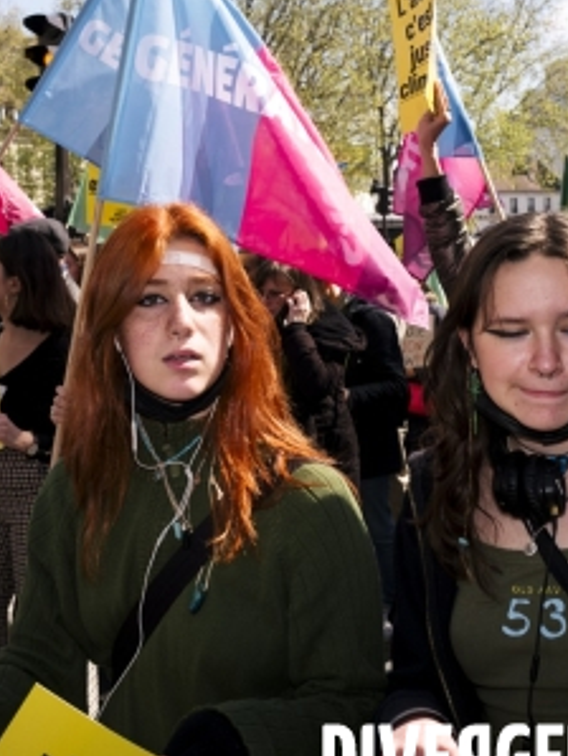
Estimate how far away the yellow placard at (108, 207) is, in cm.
589.6
